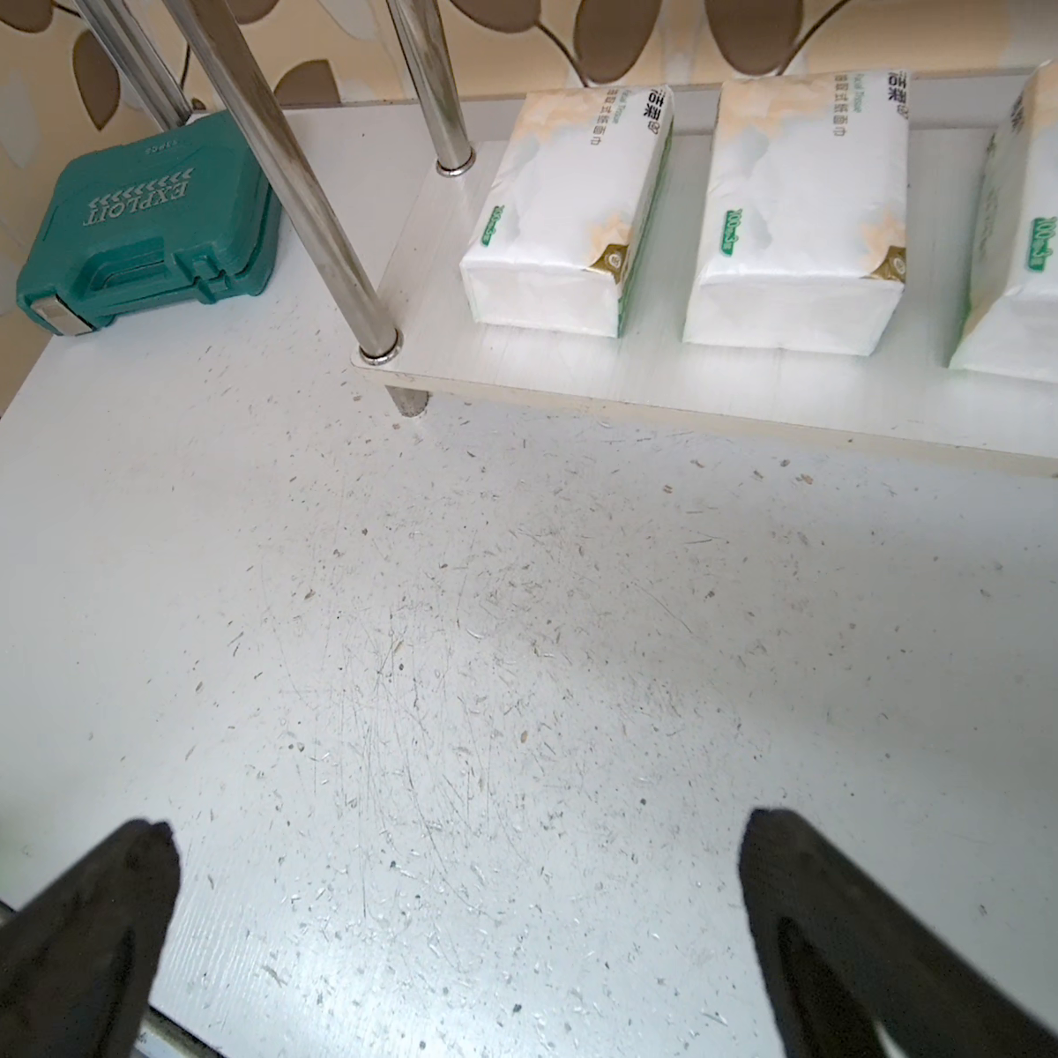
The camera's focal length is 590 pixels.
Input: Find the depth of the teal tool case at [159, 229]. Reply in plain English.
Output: The camera sees the teal tool case at [159, 229] at a depth of 52.9 cm.
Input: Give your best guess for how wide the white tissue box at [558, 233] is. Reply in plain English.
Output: The white tissue box at [558, 233] measures 9.0 cm across.
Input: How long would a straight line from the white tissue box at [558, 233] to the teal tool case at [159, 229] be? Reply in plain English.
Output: The Euclidean distance from the white tissue box at [558, 233] to the teal tool case at [159, 229] measures 39.2 cm.
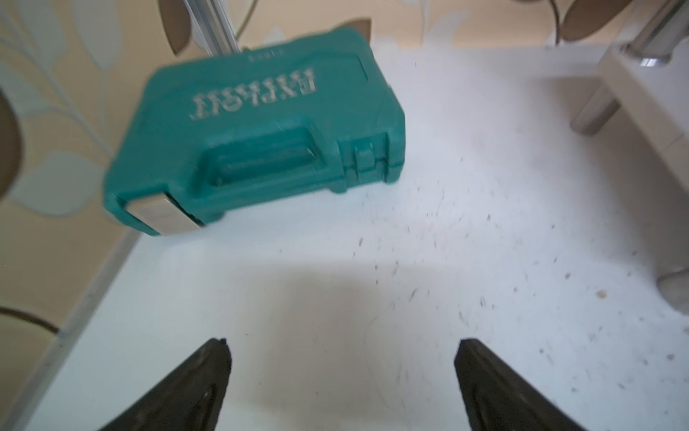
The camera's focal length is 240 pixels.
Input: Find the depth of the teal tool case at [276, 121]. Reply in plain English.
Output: The camera sees the teal tool case at [276, 121] at a depth of 20.0 cm.
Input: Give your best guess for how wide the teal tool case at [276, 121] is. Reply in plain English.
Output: The teal tool case at [276, 121] measures 23.2 cm across.
